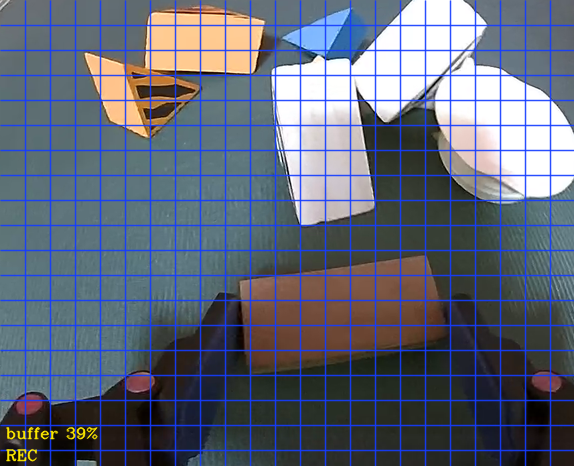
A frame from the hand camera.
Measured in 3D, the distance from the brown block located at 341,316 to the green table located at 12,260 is 137 millimetres.
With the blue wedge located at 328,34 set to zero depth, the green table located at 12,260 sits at -29 millimetres.
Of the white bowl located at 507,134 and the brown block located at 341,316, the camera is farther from the white bowl.
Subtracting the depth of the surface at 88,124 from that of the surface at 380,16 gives 49 millimetres.
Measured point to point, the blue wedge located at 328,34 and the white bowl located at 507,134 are 94 millimetres apart.
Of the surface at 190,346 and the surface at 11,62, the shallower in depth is the surface at 190,346.
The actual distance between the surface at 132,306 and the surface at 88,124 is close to 108 millimetres.
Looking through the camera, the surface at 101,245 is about 149 millimetres away.
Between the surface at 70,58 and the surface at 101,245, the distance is 162 millimetres.
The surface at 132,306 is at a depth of 135 millimetres.
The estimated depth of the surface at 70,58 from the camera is 229 millimetres.
